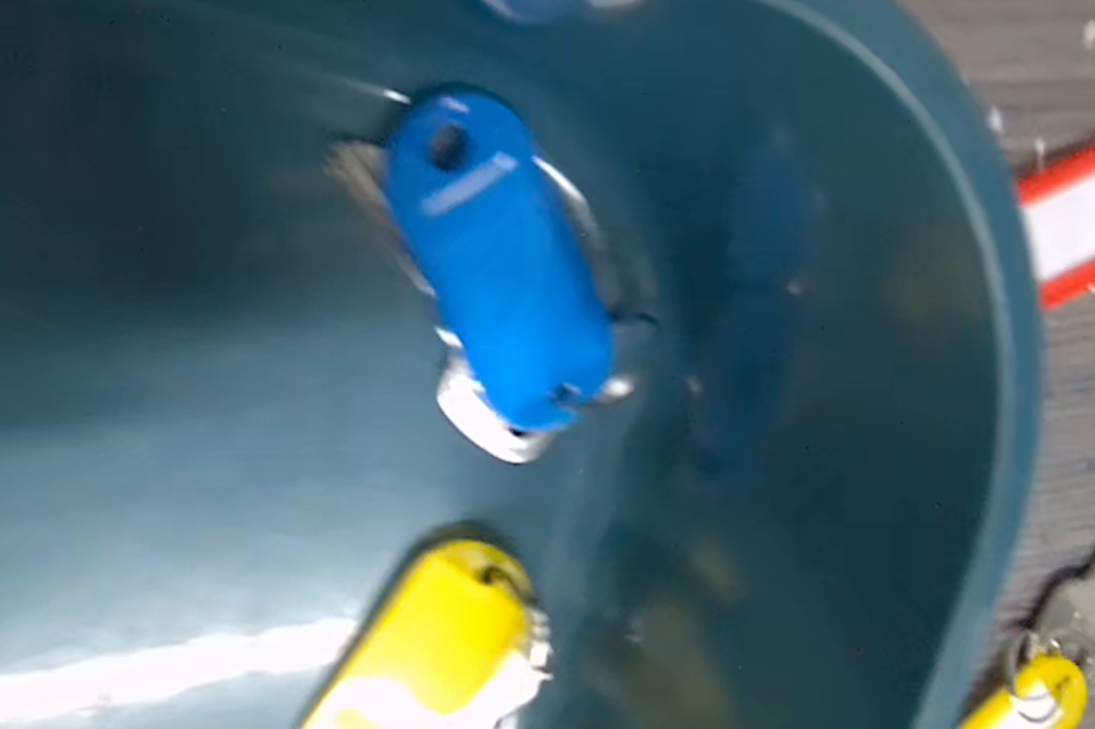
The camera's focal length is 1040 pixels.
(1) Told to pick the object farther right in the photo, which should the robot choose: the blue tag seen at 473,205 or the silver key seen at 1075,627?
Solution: the silver key
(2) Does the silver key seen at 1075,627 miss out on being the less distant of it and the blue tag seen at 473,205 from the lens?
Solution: yes
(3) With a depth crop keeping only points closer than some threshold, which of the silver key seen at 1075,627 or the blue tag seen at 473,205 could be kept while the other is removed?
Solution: the blue tag
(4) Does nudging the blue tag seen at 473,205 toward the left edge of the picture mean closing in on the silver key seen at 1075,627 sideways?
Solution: no
